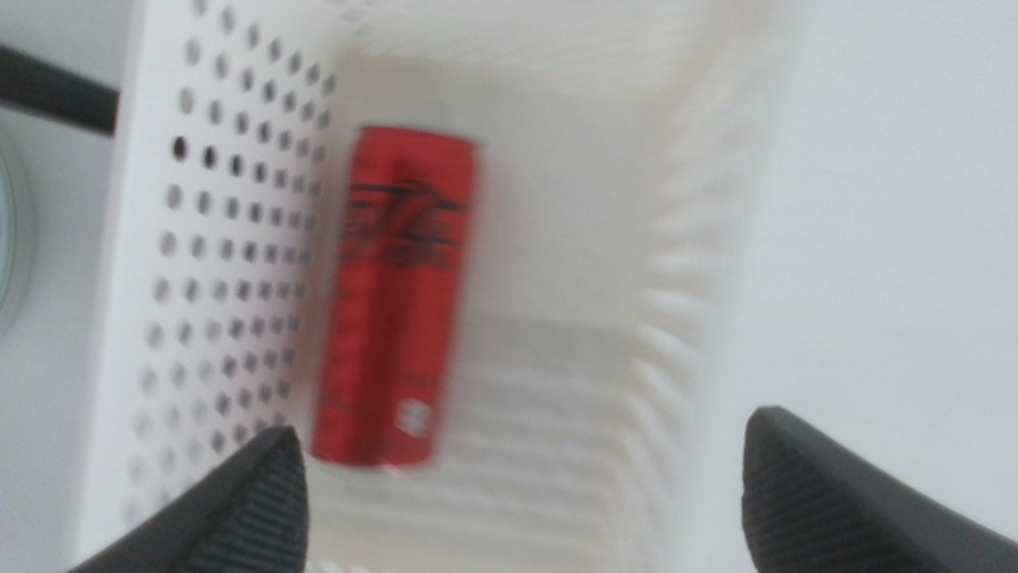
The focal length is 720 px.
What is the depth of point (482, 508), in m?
0.333
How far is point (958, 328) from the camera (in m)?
0.323
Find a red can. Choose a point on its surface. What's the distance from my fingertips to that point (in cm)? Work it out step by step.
Where the fingertips would meet: pixel (539, 463), depth ≈ 11.9 cm
Red can: pixel (390, 303), depth ≈ 26.9 cm
Forward = object depth - fingertip depth = 26.9 - 11.9 = 15.0 cm
Right of the fingertips ≈ -5.1 cm
Down from the fingertips ≈ -2.4 cm
Straight-line distance = √(forward² + right² + down²) = √(15.0² + (-5.1)² + (-2.4)²) = 16.0 cm
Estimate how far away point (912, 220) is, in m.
0.327
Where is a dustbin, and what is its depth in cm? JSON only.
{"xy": [175, 239], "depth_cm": 23.2}
